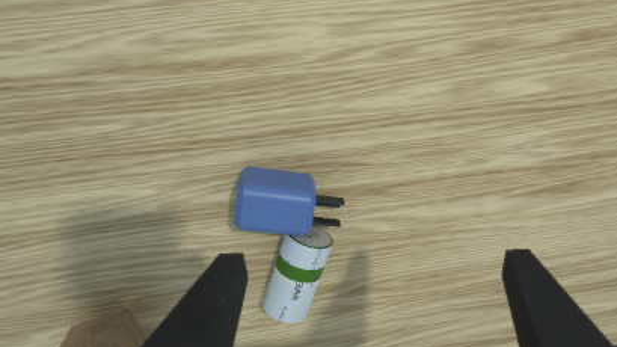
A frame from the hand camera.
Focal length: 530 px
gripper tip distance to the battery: 13.6 centimetres
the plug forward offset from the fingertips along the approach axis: 9.2 centimetres
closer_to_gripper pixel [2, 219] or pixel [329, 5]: Pixel [329, 5]
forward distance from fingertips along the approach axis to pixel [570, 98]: 15.2 centimetres
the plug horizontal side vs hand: Left
